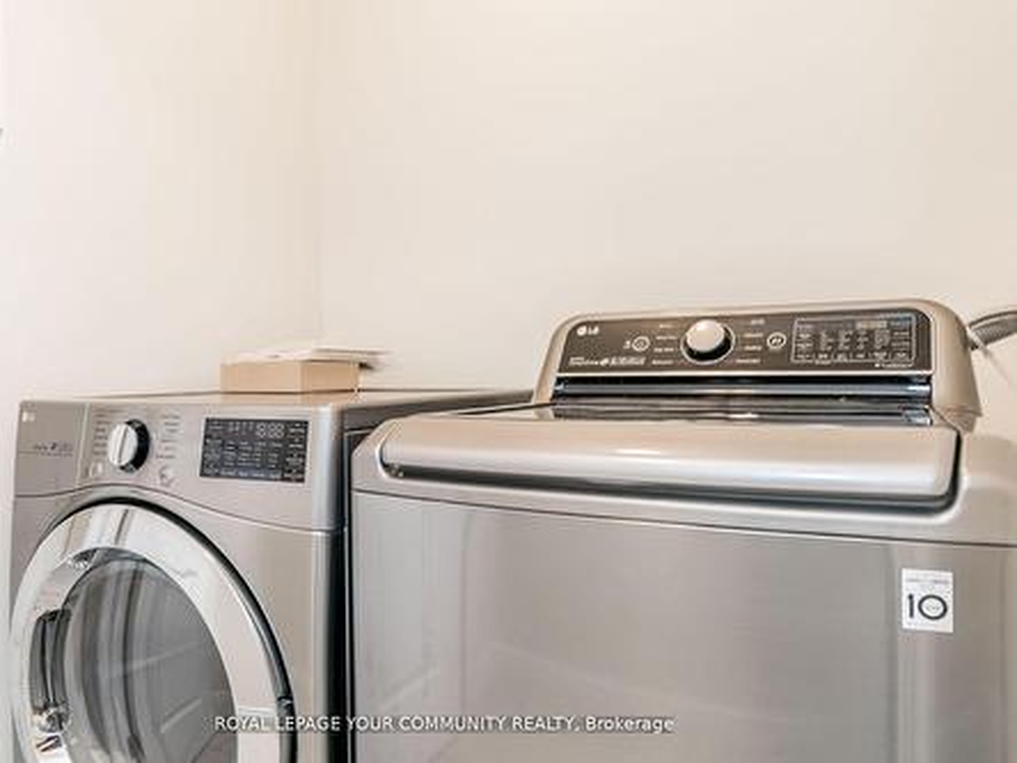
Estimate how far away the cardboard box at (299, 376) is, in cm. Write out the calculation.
Edge pixels: (221, 376), (360, 376)
Real size ≈ 22.6 cm
Apparent size = 360 - 221 = 139 px
Focal length ≈ 830 px
Depth = focal length × real size / apparent size = 830 × 22.6 / 139 = 134.9 cm
